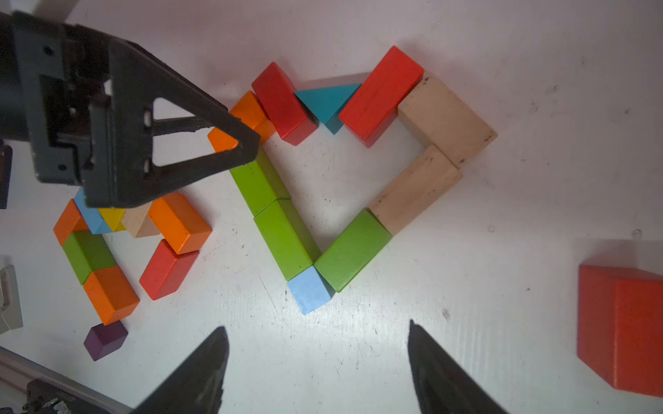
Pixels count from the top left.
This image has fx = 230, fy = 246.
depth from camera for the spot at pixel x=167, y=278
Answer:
25.5 cm.
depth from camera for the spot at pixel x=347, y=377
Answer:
21.9 cm.
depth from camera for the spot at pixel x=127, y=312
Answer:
30.6 cm.
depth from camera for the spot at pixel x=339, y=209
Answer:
21.8 cm.
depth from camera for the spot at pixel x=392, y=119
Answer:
19.3 cm.
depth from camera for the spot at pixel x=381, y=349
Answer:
20.8 cm.
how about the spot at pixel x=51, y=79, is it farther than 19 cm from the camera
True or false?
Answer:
False.
